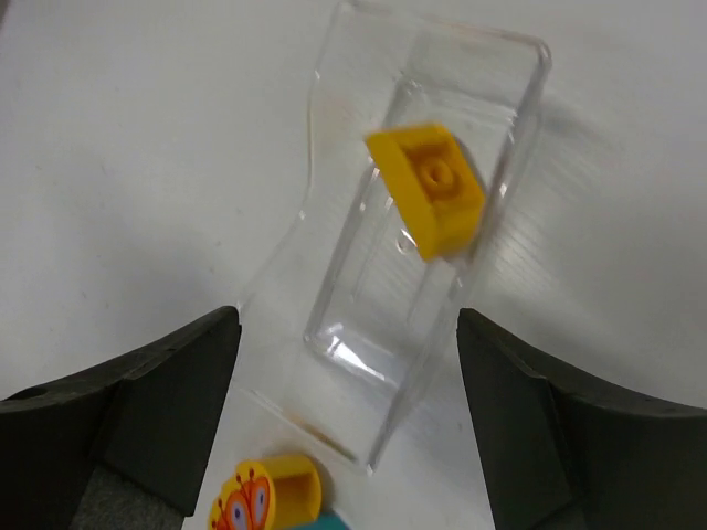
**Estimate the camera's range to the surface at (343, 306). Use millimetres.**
231 mm

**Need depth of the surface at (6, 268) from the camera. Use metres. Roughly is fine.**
0.36 m

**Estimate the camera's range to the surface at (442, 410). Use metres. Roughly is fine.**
0.21 m

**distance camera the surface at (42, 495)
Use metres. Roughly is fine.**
0.06 m

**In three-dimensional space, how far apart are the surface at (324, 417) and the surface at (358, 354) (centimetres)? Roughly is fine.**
4 cm

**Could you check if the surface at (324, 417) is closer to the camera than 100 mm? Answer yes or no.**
no

